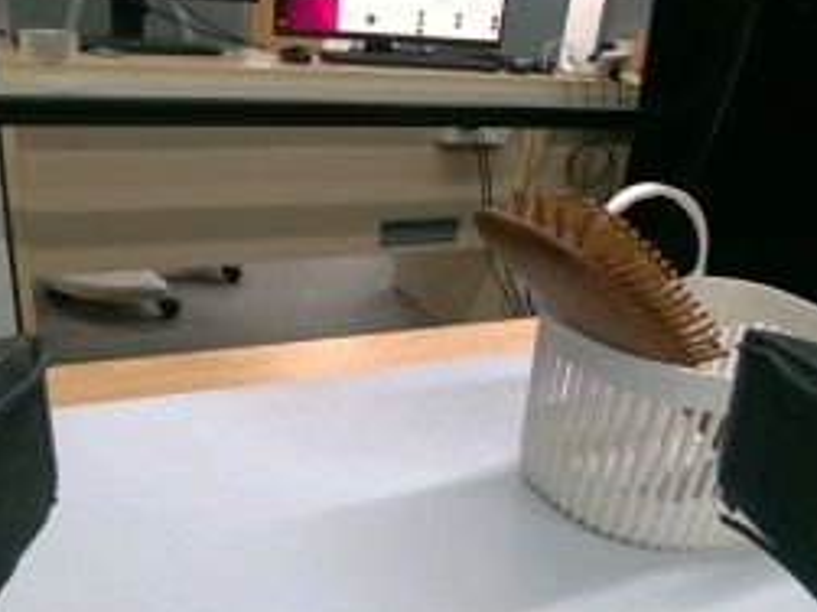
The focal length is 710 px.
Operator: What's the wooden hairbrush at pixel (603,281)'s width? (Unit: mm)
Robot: 45 mm
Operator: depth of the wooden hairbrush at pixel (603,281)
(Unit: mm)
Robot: 273 mm
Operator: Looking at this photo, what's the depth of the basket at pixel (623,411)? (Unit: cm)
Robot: 31.9 cm
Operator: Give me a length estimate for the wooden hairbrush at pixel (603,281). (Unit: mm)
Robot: 102 mm
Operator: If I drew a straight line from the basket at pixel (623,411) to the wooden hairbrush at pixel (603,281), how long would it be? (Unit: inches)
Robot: 3.1 in
